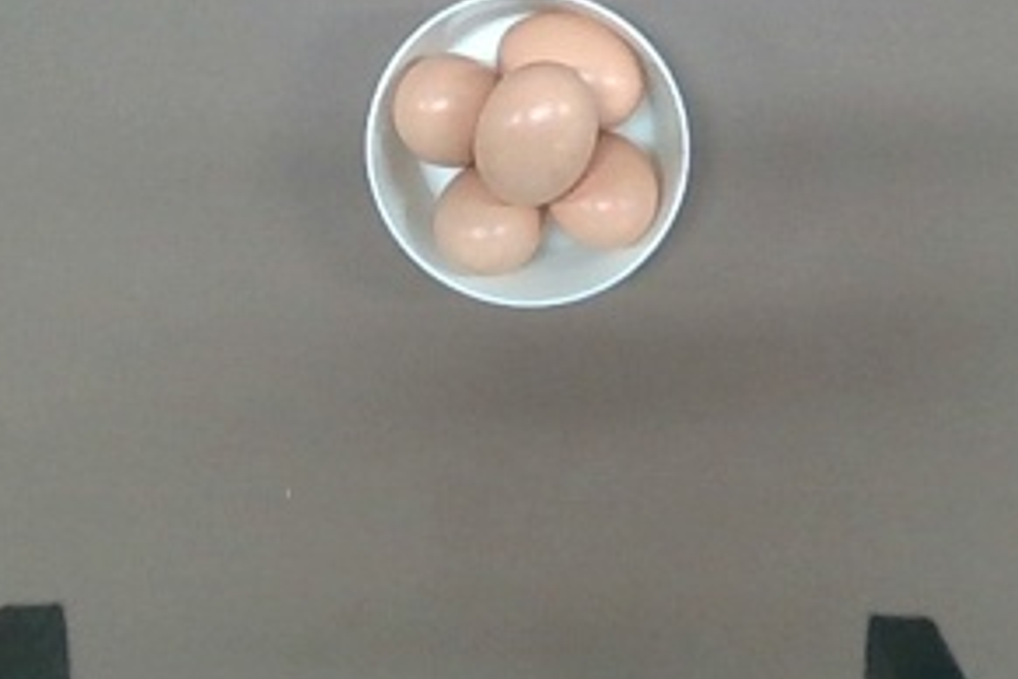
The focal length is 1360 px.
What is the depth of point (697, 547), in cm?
57.8
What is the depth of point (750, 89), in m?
0.541
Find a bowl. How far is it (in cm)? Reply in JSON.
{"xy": [571, 271], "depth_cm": 51.4}
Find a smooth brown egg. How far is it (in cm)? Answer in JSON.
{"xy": [484, 236], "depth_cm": 49.9}
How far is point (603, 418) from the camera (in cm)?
56.8
